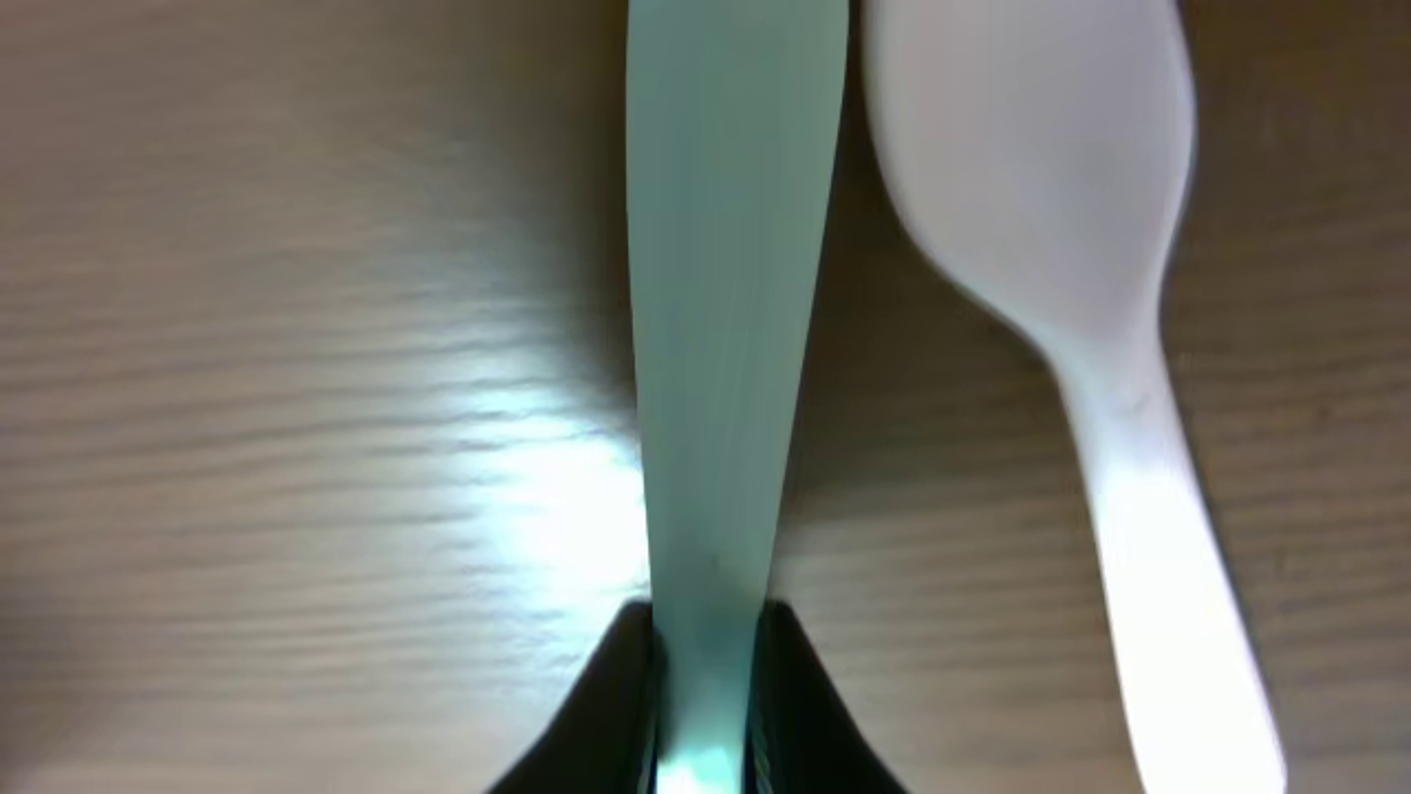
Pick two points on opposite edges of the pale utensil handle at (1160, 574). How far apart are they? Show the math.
Real size ≈ 1.9 cm
Edge pixels: (1104, 591), (1221, 557)
Size in the image = √((1221 - 1104)² + (591 - 557)²) = 122 px
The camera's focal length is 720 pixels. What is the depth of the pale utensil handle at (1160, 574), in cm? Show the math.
Distance = focal length × real size / size in the image = 720 × 1.9 / 122 = 11.2 cm
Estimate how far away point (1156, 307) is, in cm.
9.9
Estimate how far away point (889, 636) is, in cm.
12.7
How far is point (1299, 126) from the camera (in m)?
0.091
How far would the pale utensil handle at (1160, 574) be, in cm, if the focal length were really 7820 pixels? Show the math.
Distance = focal length × real size / size in the image = 7820 × 1.9 / 122 = 121.8 cm
